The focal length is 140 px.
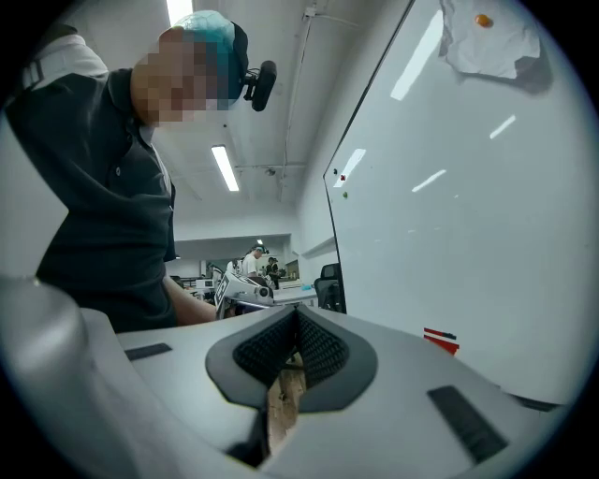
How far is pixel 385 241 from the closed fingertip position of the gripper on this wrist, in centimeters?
42.2

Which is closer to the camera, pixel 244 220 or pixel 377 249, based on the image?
pixel 377 249

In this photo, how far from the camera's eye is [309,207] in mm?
2686

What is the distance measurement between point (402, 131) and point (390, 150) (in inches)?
2.65

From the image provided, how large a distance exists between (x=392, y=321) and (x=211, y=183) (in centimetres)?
362.5

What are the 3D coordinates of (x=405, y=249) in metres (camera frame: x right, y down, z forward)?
(0.294, 0.040, 0.337)

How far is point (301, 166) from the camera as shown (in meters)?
2.588

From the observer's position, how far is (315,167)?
7.168 ft

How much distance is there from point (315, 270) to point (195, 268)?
3.521 meters

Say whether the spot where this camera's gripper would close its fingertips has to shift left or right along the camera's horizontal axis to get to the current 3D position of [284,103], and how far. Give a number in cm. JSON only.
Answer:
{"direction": "left", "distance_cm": 18.2}

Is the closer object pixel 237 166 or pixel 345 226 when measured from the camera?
pixel 345 226

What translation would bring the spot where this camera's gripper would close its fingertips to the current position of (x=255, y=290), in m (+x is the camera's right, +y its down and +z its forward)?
(-0.073, 0.048, 0.134)

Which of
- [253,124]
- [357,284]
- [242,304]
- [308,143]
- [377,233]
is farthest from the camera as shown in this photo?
[308,143]

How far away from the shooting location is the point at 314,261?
9.332 ft

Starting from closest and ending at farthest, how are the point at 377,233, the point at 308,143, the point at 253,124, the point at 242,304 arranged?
the point at 242,304, the point at 377,233, the point at 253,124, the point at 308,143

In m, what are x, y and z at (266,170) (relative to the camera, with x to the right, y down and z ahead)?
(-0.671, -1.289, 2.654)

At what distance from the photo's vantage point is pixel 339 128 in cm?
133.9

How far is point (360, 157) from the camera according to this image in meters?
0.483

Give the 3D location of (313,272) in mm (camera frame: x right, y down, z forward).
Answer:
(291, 827, 3004)

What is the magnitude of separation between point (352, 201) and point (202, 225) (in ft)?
13.083

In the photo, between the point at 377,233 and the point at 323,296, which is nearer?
the point at 377,233

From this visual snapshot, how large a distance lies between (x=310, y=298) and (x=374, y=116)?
6.428ft

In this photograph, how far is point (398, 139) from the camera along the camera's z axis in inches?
11.78

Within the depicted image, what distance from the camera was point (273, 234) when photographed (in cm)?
365.5

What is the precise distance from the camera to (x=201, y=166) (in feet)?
7.421

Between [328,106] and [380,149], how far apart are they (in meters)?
1.782

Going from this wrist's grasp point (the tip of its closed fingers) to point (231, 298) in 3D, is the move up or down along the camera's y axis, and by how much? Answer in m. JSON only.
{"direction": "down", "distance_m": 0.056}
